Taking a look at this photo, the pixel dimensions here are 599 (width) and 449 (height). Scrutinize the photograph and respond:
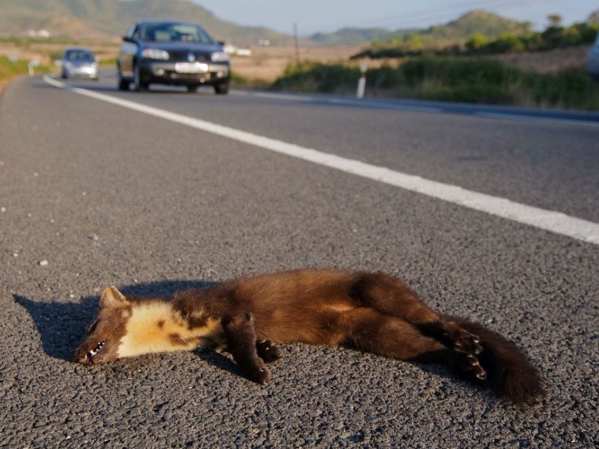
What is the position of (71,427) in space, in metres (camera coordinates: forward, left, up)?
(1.70, 0.58, -0.52)

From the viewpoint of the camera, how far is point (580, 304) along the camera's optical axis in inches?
101

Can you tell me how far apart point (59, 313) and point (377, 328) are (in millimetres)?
1157

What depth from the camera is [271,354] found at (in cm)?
211

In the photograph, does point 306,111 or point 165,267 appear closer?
point 165,267

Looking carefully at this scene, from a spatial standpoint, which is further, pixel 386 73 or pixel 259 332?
pixel 386 73

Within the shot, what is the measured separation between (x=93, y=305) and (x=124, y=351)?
0.42 m

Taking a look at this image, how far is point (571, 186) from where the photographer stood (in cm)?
486

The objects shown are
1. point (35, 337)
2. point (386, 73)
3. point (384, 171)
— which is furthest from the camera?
point (386, 73)

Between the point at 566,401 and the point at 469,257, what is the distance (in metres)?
1.35

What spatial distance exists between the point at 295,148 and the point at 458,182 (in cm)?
206

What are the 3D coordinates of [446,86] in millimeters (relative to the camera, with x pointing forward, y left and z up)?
(23039, -5041, 4734)

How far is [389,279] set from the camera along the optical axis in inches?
96.1

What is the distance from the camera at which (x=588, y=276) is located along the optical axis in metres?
2.89

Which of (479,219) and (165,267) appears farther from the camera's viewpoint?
(479,219)

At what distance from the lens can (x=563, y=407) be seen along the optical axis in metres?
1.82

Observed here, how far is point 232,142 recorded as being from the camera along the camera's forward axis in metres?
6.92

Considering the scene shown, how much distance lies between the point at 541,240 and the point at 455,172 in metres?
1.99

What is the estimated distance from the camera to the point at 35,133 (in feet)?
25.0

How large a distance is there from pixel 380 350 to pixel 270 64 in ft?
207

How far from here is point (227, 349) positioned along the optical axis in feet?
7.34

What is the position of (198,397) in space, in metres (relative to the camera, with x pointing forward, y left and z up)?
(1.89, 0.28, -0.49)

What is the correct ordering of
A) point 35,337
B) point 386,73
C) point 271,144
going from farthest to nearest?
point 386,73, point 271,144, point 35,337
